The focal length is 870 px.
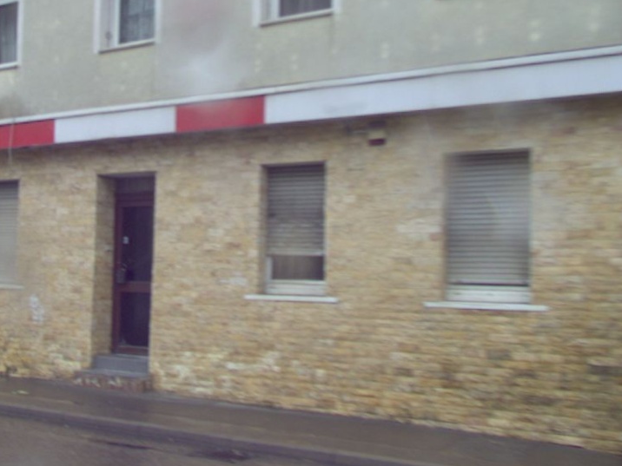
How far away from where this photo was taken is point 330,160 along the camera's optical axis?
9784 millimetres

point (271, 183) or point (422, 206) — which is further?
point (271, 183)

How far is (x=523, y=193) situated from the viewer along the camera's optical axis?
9.19 m

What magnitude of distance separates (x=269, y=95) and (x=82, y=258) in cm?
335

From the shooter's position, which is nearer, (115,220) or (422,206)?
(422,206)

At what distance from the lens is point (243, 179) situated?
10.2m

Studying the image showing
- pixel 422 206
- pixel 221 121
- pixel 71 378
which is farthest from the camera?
pixel 71 378

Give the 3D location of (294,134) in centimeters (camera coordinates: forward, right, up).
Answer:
(1001, -21, 107)

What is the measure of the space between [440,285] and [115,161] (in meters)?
4.38

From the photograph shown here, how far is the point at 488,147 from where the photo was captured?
9.15m

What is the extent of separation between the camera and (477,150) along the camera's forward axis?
9.22 metres

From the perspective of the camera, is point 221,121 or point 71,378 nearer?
point 221,121

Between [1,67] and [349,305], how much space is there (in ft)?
20.6

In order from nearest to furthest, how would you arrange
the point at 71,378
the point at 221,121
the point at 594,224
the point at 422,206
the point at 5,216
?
1. the point at 594,224
2. the point at 422,206
3. the point at 221,121
4. the point at 71,378
5. the point at 5,216

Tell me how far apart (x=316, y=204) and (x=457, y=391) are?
8.06 ft

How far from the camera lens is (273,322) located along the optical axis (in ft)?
32.6

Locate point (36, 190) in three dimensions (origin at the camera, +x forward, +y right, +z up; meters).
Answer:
(11.49, -3.74, 0.57)

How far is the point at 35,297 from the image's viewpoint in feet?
37.3

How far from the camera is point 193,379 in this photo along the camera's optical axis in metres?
10.2

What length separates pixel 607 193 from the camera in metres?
8.65

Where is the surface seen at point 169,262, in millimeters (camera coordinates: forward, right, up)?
(10514, -1712, -350)

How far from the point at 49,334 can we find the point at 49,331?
3 centimetres

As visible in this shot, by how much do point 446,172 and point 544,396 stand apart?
7.50ft
